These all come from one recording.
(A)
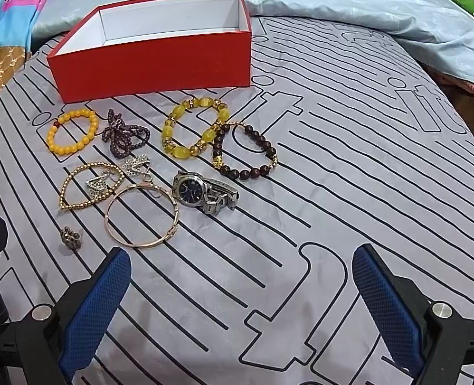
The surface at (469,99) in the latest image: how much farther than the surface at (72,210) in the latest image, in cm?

27.3cm

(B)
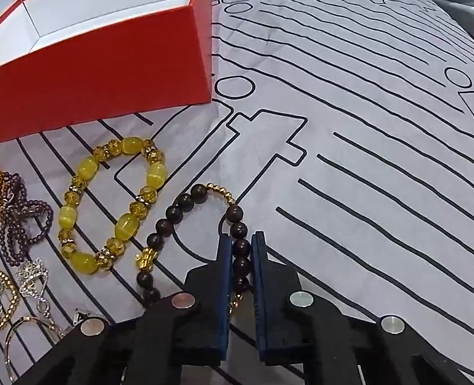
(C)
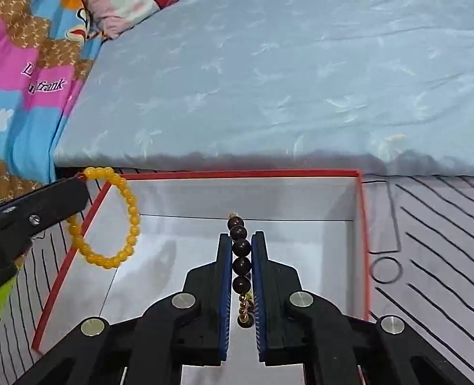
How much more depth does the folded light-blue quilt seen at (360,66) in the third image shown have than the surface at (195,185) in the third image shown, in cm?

8.0cm

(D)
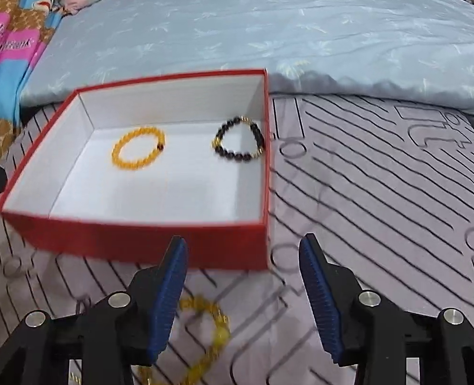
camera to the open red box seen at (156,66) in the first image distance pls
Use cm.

27.9cm

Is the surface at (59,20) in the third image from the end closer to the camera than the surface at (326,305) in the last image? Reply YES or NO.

NO

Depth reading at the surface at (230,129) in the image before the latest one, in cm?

31.3cm

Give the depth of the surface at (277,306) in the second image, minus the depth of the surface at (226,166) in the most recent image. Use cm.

-20.9cm

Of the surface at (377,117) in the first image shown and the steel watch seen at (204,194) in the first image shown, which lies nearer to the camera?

the steel watch seen at (204,194) in the first image shown

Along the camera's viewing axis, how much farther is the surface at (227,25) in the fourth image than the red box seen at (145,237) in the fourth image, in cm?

25.0cm

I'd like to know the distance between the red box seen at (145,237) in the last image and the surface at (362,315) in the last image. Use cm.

14.8cm

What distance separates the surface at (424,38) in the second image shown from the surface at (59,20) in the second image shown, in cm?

39.3cm

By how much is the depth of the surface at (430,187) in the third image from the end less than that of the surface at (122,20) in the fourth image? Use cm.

39.0cm

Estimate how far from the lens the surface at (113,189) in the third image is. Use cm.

27.7cm

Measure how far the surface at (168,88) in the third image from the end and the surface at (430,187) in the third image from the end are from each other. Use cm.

15.9cm

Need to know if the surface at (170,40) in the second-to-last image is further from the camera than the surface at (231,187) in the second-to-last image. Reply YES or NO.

YES

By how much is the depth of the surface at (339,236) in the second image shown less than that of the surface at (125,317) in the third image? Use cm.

11.2cm

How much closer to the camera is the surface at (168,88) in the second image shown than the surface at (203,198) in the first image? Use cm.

5.6cm

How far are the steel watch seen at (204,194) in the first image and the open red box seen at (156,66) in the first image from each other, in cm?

16.1cm

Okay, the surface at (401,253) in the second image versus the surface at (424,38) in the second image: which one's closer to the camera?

the surface at (401,253) in the second image

